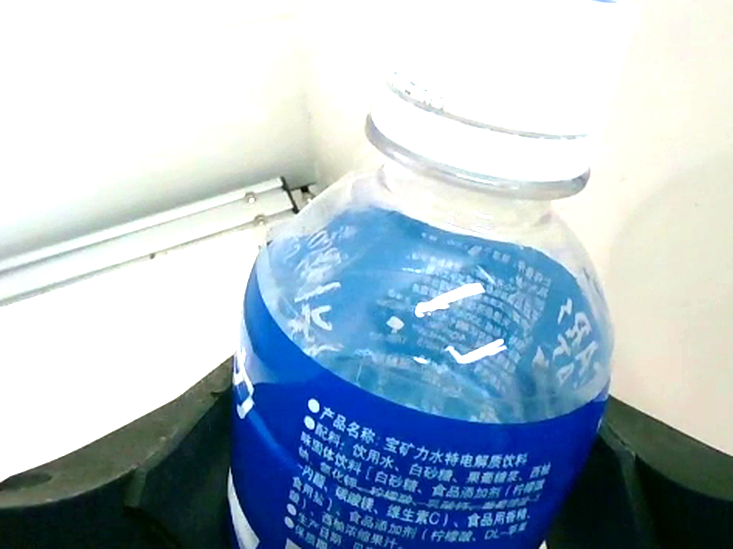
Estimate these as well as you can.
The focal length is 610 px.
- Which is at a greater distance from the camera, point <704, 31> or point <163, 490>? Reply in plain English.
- I think point <704, 31>.
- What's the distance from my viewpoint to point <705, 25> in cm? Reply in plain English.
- About 17.1 centimeters.
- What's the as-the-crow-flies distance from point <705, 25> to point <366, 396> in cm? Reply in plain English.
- ~16.3 centimeters
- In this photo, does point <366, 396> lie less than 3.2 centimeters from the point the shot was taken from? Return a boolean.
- false
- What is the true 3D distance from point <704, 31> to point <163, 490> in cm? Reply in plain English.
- My estimate is 18.4 centimeters.
